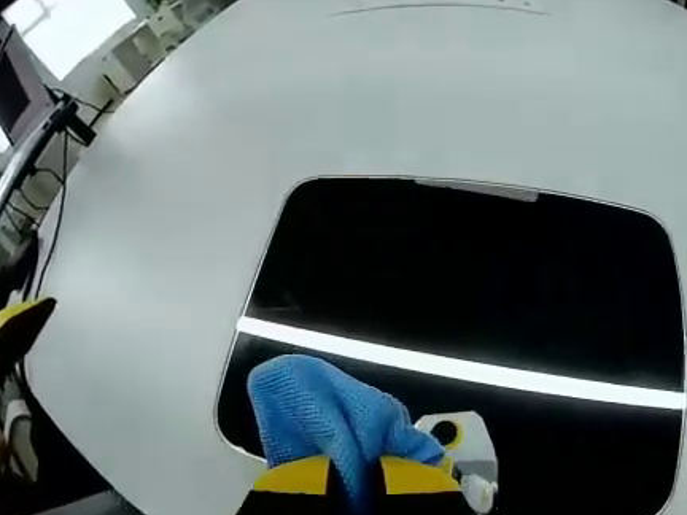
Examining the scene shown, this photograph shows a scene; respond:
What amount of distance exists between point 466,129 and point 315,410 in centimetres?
19.4

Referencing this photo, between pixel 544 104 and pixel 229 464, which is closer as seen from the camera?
pixel 229 464

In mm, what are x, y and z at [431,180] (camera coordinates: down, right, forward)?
(-45, 50, 185)

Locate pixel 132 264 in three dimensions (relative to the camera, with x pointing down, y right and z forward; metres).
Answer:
(0.000, -0.171, 0.235)

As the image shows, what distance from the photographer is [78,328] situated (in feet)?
0.756

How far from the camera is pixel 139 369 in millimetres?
182

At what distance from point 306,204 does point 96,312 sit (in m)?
0.205

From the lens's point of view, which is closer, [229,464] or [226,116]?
[229,464]

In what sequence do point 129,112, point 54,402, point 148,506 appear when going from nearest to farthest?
point 148,506 → point 54,402 → point 129,112

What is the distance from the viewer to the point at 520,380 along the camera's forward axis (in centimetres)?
11.9

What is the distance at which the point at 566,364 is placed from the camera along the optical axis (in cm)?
11.6

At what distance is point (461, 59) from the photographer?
251 mm

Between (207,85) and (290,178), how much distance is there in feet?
0.900

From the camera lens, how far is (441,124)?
210mm

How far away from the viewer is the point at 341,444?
0.094m

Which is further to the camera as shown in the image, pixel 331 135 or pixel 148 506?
pixel 331 135

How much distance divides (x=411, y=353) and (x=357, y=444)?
0.053m

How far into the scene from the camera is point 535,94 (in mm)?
209

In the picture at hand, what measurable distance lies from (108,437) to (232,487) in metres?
0.114

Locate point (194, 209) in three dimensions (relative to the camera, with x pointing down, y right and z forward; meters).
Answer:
(-0.040, -0.113, 0.238)

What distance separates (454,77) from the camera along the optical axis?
0.238 m

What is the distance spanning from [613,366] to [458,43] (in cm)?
30.6

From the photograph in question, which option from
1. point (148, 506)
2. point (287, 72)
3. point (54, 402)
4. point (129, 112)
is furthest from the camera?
point (129, 112)
